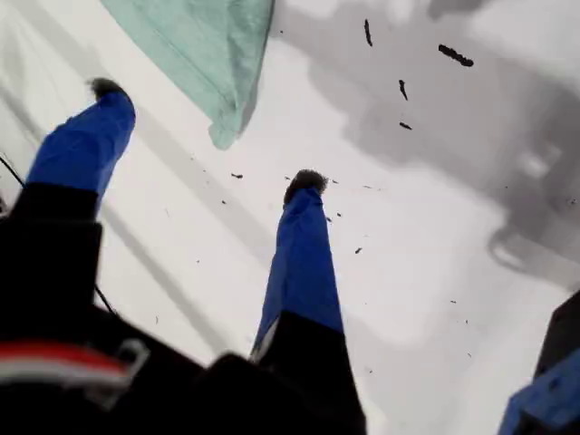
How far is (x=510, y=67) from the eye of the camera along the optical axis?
0.147m

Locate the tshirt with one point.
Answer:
(204,45)

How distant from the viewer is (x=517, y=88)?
149 millimetres
